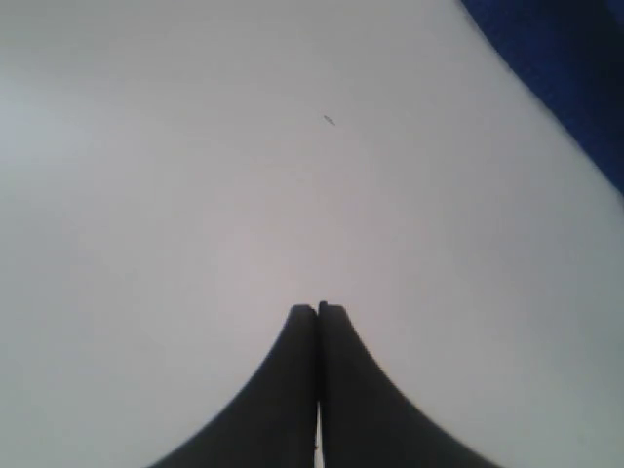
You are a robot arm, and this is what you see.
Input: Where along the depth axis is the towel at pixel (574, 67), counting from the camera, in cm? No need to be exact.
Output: Somewhere near 19 cm.
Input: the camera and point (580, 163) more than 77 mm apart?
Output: yes
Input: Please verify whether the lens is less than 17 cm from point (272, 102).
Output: no
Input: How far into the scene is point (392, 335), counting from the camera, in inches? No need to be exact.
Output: I'd say 8 in.
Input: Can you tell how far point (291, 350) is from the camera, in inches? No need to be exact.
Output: About 4 in.
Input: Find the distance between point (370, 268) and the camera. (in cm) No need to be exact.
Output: About 21 cm.
